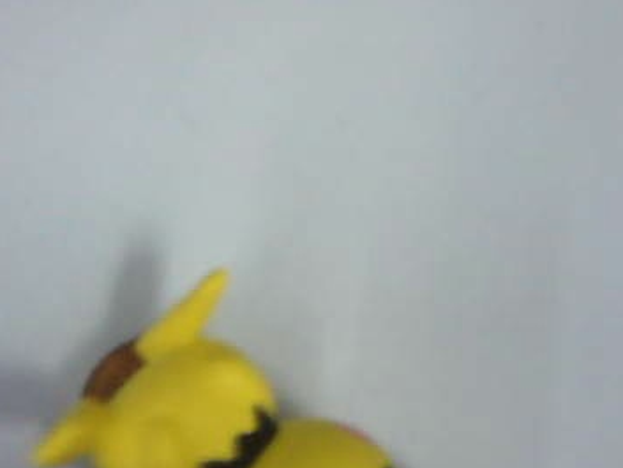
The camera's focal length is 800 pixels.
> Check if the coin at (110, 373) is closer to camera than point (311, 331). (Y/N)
Y
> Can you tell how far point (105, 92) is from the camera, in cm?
12.0
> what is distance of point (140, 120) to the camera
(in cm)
12.2
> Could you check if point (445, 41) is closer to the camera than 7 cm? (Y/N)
N
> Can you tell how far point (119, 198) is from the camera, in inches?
4.7
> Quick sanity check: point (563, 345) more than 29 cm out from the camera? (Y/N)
N
